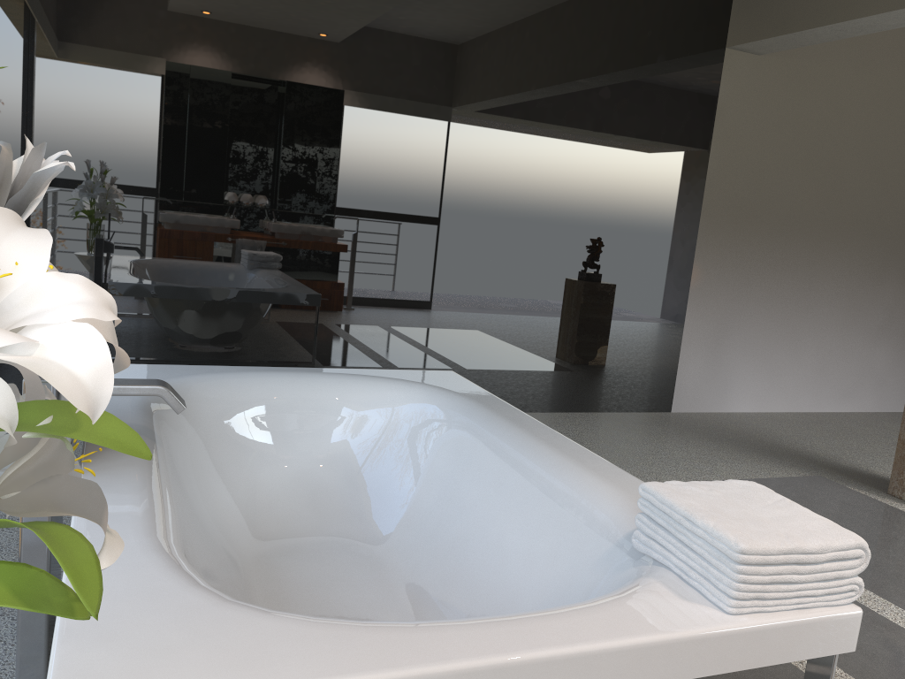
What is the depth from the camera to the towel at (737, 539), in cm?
152.3
